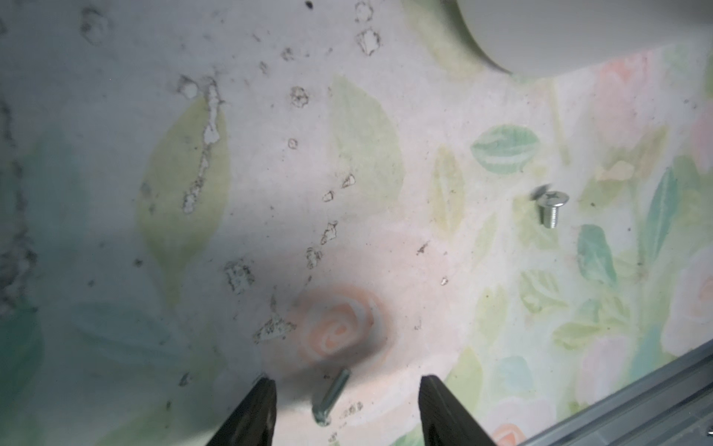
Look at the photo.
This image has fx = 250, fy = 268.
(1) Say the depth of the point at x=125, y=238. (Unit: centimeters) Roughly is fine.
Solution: 8 cm or so.
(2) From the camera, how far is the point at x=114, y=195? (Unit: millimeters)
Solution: About 77 mm from the camera.
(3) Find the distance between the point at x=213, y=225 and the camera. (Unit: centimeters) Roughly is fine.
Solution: Approximately 9 cm.
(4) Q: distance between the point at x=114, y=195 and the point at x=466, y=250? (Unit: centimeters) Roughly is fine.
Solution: 13 cm
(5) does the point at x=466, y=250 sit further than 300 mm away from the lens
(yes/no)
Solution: No
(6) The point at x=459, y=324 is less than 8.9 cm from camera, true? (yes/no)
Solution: No
